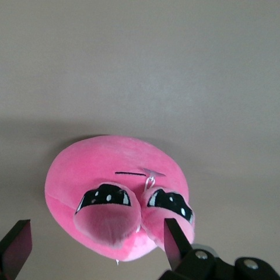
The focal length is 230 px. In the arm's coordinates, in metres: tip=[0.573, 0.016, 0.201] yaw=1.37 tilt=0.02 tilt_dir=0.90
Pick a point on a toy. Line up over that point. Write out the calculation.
Toy: pixel (111, 169)
Where the gripper would land: (98, 209)
Error right in the image ≈ 0.012 m
Error up in the image ≈ 0.020 m
Image right, in the arm's axes = (cos(yaw), sin(yaw)) = (cos(1.37), sin(1.37)) = (0.199, 0.980)
Image up, in the arm's axes = (-sin(yaw), cos(yaw)) = (-0.980, 0.199)
Move = error right × image right + error up × image up = 0.012 × (0.199, 0.980) + 0.020 × (-0.980, 0.199) = (-0.017, 0.016) m
New position = tip + move = (0.573, 0.016) + (-0.017, 0.016) = (0.556, 0.032) m
Distance to move = √((-0.017)² + 0.016²) = 0.023 m
Lined up before the move (within 0.02 m)? 0.023 ≥ 0.02, so no
